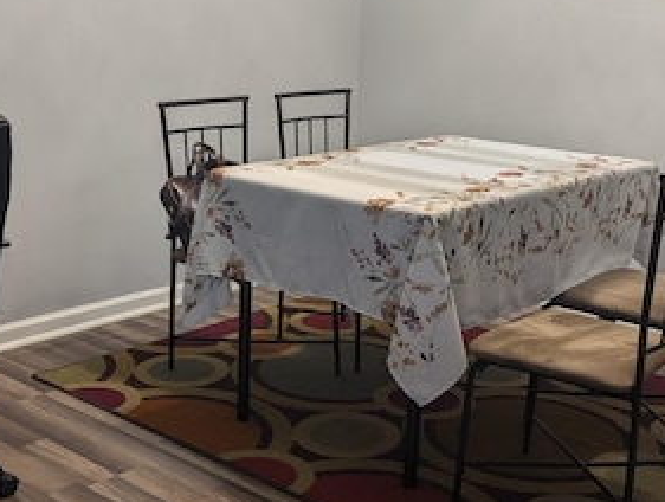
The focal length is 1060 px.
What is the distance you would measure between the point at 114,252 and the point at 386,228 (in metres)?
1.92

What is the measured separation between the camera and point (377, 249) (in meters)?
2.72

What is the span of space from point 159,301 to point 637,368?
8.03 ft

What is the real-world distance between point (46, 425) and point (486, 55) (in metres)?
2.48

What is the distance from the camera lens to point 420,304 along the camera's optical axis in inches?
103

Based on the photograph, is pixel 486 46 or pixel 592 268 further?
pixel 486 46

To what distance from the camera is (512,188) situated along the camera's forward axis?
2956mm

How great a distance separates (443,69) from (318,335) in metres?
1.43

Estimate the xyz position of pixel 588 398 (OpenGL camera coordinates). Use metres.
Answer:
(0.85, -0.49, -3.53)

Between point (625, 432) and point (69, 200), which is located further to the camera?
point (69, 200)

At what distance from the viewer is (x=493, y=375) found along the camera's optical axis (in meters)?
3.80

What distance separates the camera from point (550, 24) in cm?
438

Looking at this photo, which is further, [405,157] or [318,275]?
[405,157]

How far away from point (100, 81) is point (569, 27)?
1887 millimetres

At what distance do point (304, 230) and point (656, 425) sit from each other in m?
1.33

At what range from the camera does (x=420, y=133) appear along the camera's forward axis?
194 inches

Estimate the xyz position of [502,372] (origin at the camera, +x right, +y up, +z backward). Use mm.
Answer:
(609, -437, -3802)

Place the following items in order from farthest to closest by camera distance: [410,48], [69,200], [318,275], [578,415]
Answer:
[410,48], [69,200], [578,415], [318,275]

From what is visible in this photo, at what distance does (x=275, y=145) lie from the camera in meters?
4.84

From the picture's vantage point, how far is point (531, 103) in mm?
4504

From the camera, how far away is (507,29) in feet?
14.8

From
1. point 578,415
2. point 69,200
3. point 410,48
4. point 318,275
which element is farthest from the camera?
point 410,48

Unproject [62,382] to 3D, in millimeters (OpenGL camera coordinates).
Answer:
(-924, -450, -3600)
